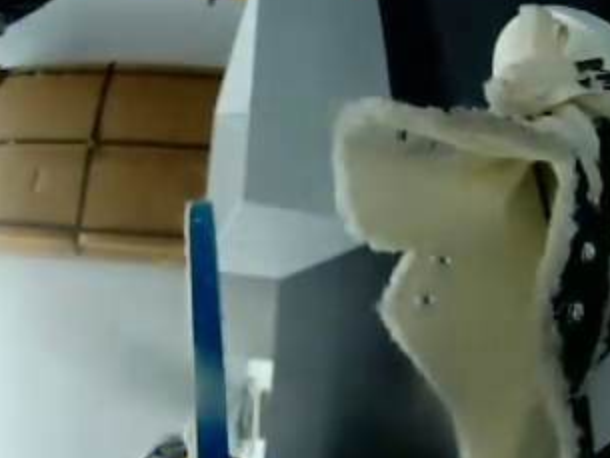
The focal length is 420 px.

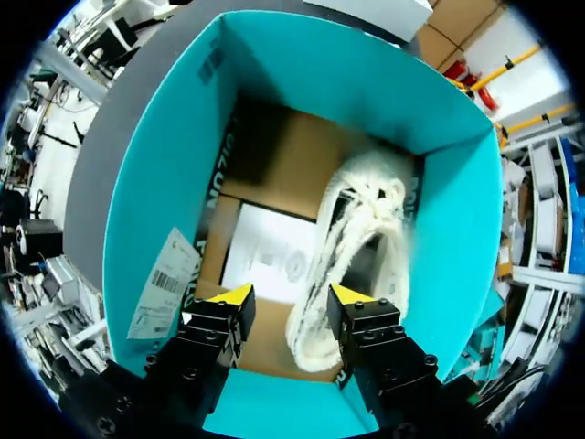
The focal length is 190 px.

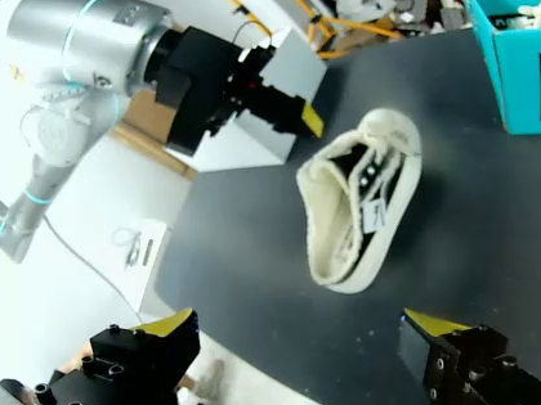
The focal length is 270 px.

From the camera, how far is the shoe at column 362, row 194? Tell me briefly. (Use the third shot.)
Maybe 10.8 in.
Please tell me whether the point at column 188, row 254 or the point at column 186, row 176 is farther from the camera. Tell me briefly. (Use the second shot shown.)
That's the point at column 188, row 254.
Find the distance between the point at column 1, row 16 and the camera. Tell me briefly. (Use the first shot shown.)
Depth: 41.2 in.
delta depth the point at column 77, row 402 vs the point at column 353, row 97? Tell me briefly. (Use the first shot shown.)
Roughly 32.5 in farther from the camera.
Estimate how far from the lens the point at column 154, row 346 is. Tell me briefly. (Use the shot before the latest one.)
4.9 in, roughly.
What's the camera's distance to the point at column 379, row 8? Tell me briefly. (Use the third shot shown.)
Close to 69.5 in.
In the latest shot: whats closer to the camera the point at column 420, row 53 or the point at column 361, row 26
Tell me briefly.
The point at column 420, row 53 is the nearer one.
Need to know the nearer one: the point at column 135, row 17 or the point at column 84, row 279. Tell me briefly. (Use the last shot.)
The point at column 135, row 17 is the nearer one.
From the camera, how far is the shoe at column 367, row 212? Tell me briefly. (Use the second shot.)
Roughly 6.4 in from the viewpoint.
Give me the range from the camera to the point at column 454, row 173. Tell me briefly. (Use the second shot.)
I'd say 6.4 in.
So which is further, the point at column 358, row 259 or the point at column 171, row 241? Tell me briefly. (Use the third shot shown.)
The point at column 171, row 241, I'd say.
